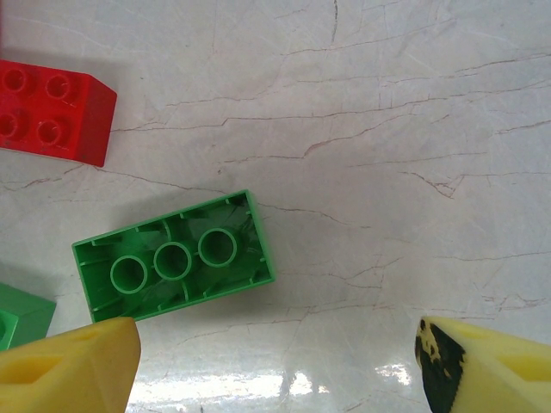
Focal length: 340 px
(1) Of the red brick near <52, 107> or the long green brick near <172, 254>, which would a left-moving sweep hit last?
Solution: The red brick.
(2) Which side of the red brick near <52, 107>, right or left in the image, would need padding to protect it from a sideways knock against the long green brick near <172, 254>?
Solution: Right.
